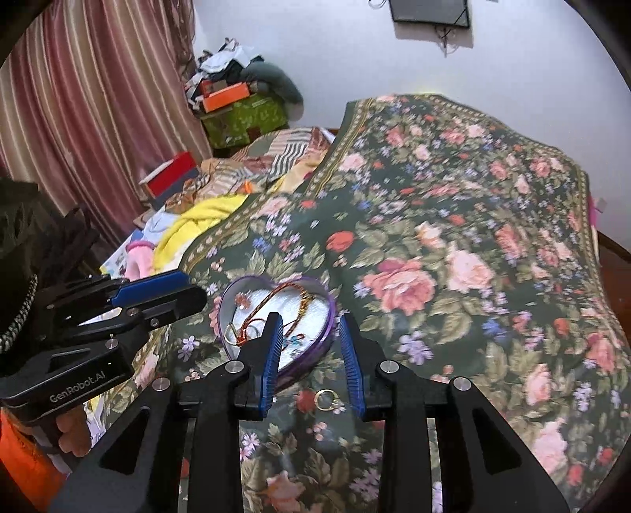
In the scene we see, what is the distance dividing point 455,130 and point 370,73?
930mm

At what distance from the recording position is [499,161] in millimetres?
396

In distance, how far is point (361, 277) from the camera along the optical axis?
21.5 centimetres

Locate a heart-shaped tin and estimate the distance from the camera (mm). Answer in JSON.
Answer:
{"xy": [316, 339], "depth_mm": 175}

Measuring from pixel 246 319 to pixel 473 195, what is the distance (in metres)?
0.373

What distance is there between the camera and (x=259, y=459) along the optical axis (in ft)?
0.465

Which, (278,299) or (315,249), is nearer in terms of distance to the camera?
(278,299)

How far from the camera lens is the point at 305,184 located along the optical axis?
19.39 inches

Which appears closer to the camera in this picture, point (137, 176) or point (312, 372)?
point (312, 372)

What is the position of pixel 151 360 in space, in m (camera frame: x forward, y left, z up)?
(0.234, 0.190, -0.121)

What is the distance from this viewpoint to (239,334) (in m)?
0.187

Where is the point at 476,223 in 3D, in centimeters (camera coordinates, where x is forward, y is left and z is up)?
(27.3, -23.0, 5.2)

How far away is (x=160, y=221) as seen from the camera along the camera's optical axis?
69.2cm

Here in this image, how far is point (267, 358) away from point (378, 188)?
42.6 centimetres

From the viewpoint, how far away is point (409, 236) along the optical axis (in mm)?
231

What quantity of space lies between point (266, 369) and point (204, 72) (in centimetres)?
178.6

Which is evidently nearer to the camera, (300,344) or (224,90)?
(300,344)

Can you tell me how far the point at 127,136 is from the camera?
1.138 meters

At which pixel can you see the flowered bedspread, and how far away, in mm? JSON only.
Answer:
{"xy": [454, 245], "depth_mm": 220}
